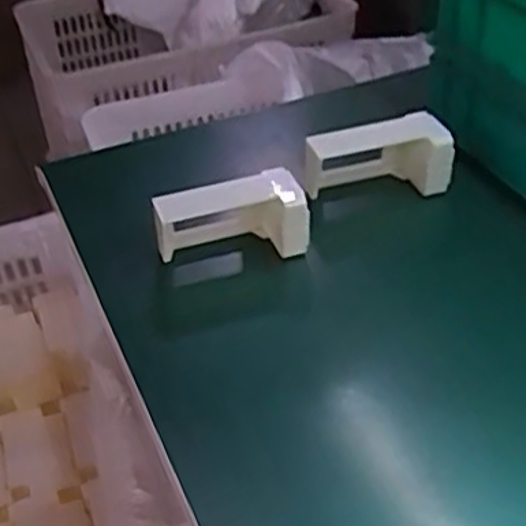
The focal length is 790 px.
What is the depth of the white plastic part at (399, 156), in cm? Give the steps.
Endpoints: (304, 157), (454, 153)
True size ≈ 12.1 cm
Size in pixels = √((454 - 304)² + (157 - 153)²) = 150 px
Depth = focal length × true size / size in pixels = 790 × 12.1 / 150 = 63.7 cm
